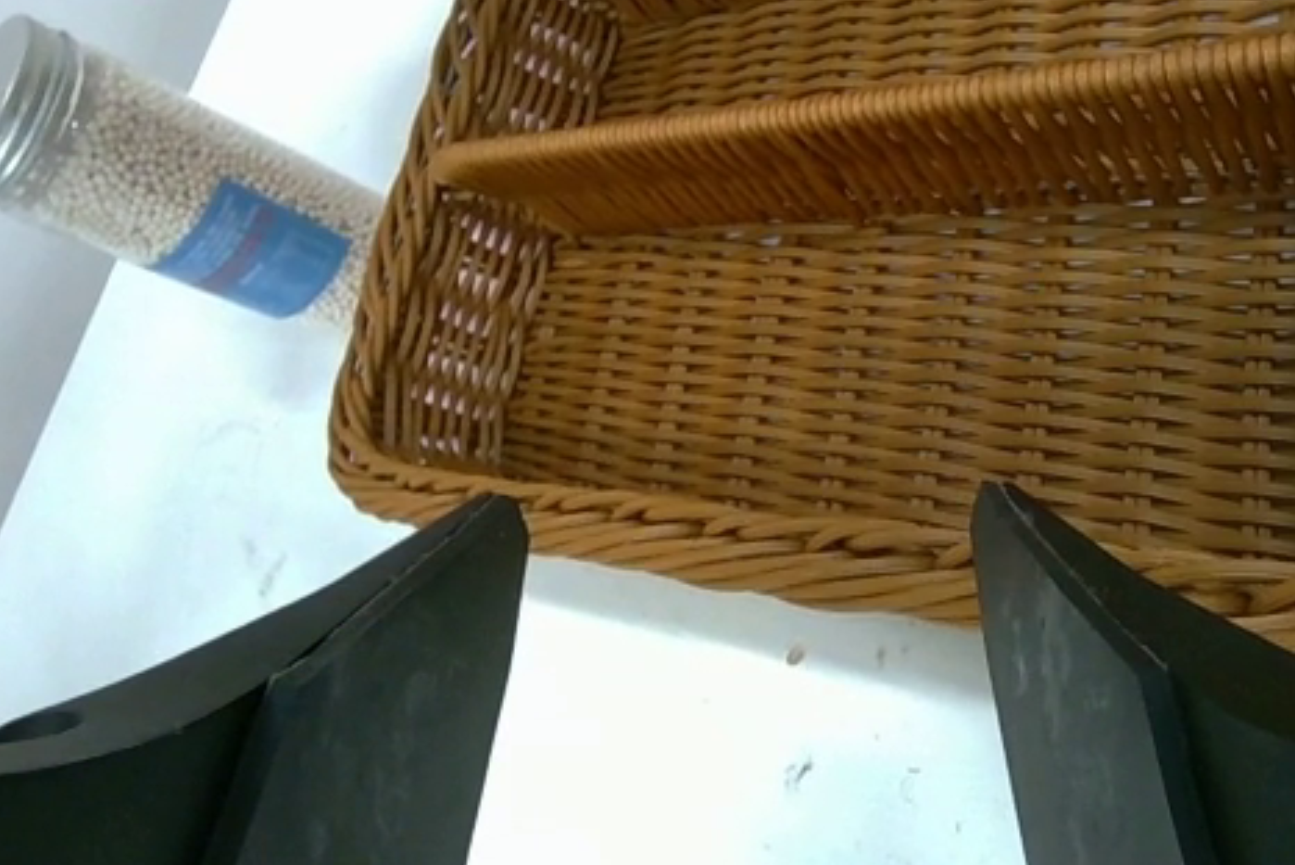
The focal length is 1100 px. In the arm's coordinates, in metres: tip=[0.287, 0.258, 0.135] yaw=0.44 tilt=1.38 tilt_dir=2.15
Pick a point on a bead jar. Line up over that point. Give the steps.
Bead jar: at (59, 137)
Spot straight below the gripper: (931, 593)
Offset right in the picture ≈ -0.235 m
Offset up in the picture ≈ 0.157 m
Picture right, in the arm's axes = (cos(yaw), sin(yaw)) = (cos(0.44), sin(0.44)) = (0.905, 0.426)
Picture up, in the arm's axes = (-sin(yaw), cos(yaw)) = (-0.426, 0.905)
Move = offset right * picture right + offset up * picture up = -0.235 * (0.905, 0.426) + 0.157 * (-0.426, 0.905) = (-0.280, 0.042) m
New position = tip + move = (0.287, 0.258) + (-0.280, 0.042) = (0.007, 0.300) m
Distance to move = sqrt((-0.280)^2 + 0.042^2) = 0.283 m
Lined up before moving (within 0.02 m)? 0.283 >= 0.02, so no
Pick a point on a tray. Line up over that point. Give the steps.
Tray: at (773, 410)
Spot straight below the gripper: (931, 593)
Offset right in the picture ≈ -0.068 m
Offset up in the picture ≈ 0.071 m
Picture right, in the arm's axes = (cos(yaw), sin(yaw)) = (cos(0.44), sin(0.44)) = (0.905, 0.426)
Picture up, in the arm's axes = (-sin(yaw), cos(yaw)) = (-0.426, 0.905)
Move = offset right * picture right + offset up * picture up = -0.068 * (0.905, 0.426) + 0.071 * (-0.426, 0.905) = (-0.092, 0.035) m
New position = tip + move = (0.287, 0.258) + (-0.092, 0.035) = (0.195, 0.293) m
Distance to move = sqrt((-0.092)^2 + 0.035^2) = 0.098 m
Lined up before moving (within 0.02 m)? 0.098 >= 0.02, so no
